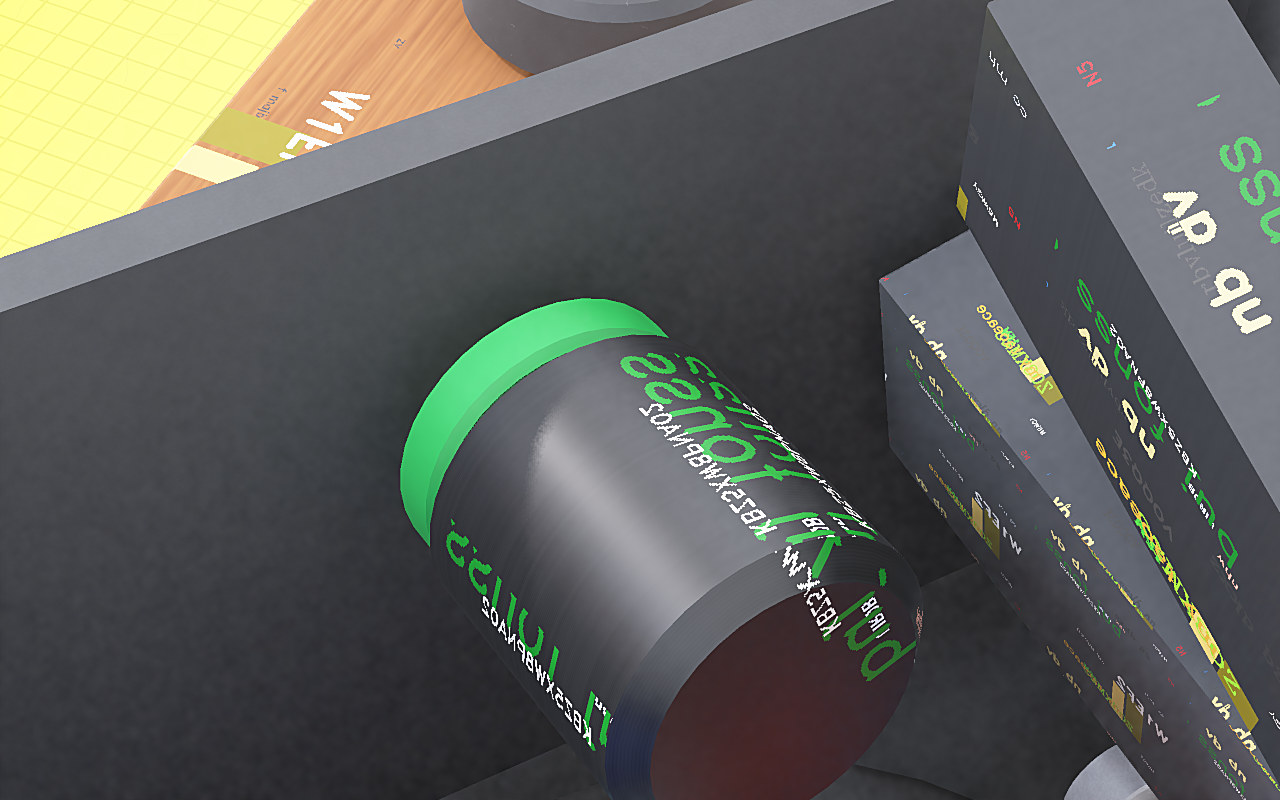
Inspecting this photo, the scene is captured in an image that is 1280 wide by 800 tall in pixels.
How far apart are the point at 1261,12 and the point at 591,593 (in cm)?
24.0

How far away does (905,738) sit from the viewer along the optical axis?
0.722 m

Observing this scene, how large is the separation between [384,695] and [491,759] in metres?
0.053

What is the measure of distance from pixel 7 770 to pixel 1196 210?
287mm

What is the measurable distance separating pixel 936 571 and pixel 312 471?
225 mm

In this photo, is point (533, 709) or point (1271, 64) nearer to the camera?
point (1271, 64)

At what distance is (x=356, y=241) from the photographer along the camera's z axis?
0.549 m

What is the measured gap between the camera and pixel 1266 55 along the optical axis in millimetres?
651

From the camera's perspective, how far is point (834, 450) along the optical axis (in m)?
0.689

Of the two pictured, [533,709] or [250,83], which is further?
[250,83]

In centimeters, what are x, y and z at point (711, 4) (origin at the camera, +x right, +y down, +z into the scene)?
(2.2, -12.4, 87.7)

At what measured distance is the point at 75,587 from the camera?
0.576m

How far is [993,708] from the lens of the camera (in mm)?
730

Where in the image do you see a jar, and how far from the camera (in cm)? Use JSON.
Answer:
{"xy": [658, 560], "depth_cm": 50.6}

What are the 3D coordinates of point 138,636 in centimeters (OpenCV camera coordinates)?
(-10.7, 5.0, 59.7)

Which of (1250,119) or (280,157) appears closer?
(1250,119)

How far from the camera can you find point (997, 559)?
636 mm

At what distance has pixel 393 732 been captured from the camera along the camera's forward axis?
0.673 meters
